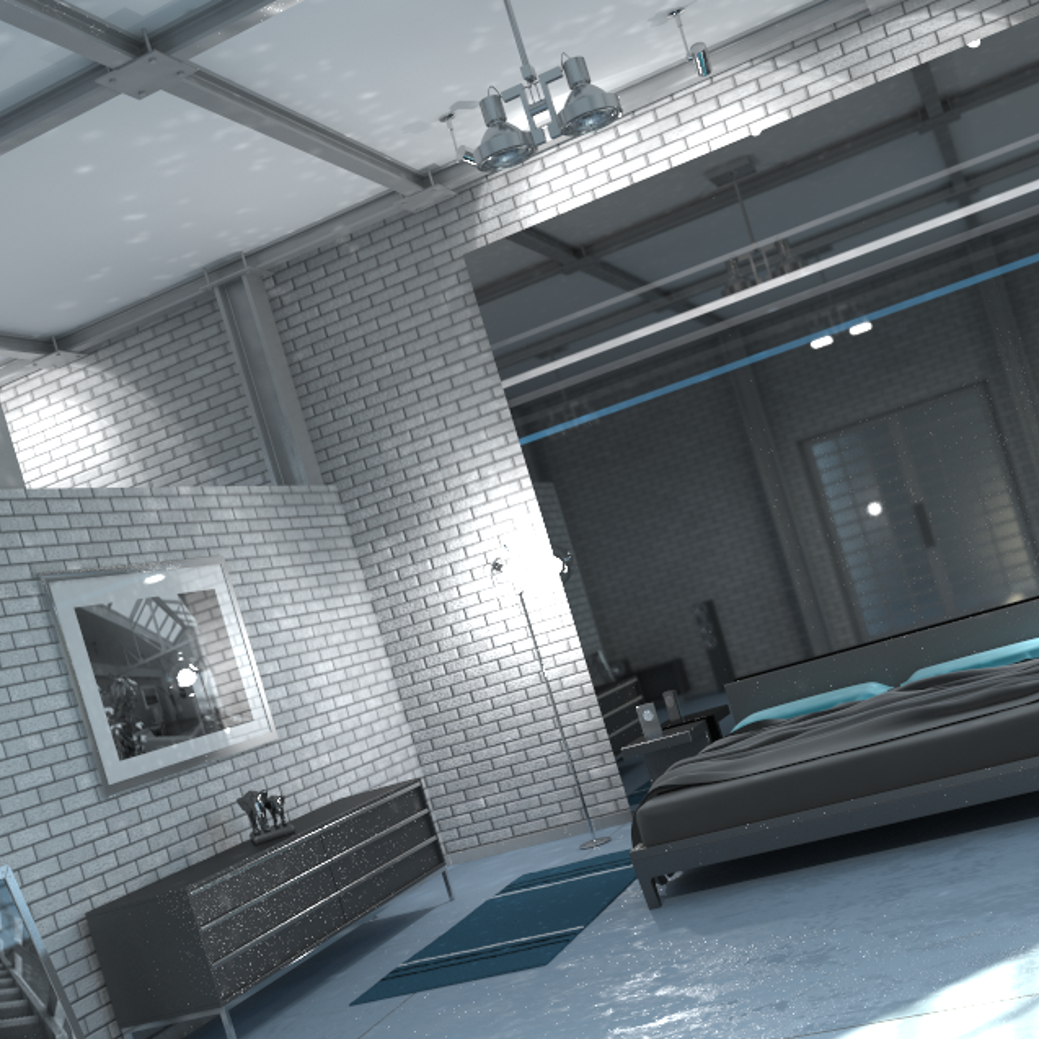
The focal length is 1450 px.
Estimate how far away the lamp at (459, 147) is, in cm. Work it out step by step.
Edge pixels: (449, 111), (473, 166)
True size ≈ 31.9 cm
Size in pixels = √((473 - 449)² + (166 - 111)²) = 60 px
Depth = focal length × true size / size in pixels = 1450 × 31.9 / 60 = 770.9 cm
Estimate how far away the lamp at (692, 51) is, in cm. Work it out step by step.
Edge pixels: (677, 7), (708, 77)
True size ≈ 38.3 cm
Size in pixels = √((708 - 677)² + (77 - 7)²) = 77 px
Depth = focal length × true size / size in pixels = 1450 × 38.3 / 77 = 721.2 cm
